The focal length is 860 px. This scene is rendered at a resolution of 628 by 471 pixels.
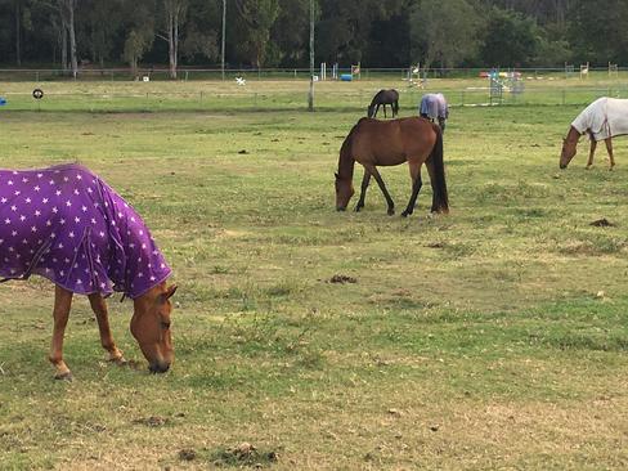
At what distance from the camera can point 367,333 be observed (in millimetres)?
6980

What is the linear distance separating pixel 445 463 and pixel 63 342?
330 centimetres

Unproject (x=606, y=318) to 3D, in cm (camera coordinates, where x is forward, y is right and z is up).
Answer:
(738, 249, -71)

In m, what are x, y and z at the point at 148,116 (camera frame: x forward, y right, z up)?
(35.56, -6.90, 4.97)

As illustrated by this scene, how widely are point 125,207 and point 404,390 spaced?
2.26 metres

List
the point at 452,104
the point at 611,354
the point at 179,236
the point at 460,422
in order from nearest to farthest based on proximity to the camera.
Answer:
the point at 460,422
the point at 611,354
the point at 179,236
the point at 452,104

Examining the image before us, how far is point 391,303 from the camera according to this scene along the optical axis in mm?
8018

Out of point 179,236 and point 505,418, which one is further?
point 179,236

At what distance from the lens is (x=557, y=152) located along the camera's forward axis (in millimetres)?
21109

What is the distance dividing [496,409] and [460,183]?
10.5 m

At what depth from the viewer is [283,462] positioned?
464cm

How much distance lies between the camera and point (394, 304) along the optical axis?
798cm

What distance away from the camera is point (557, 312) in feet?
25.0

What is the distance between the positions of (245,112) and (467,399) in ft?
109

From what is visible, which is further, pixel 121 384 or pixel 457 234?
pixel 457 234

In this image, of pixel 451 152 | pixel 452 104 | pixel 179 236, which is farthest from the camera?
pixel 452 104

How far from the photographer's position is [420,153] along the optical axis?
40.5 ft

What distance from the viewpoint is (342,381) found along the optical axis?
5901 mm

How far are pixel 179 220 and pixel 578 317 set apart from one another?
6.43 meters

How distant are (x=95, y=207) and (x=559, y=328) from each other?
3868 mm

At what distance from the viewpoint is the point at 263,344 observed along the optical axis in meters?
6.67

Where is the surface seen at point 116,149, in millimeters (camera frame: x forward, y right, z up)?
(22055, -5121, 2219)

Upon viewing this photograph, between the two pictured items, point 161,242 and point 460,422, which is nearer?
point 460,422
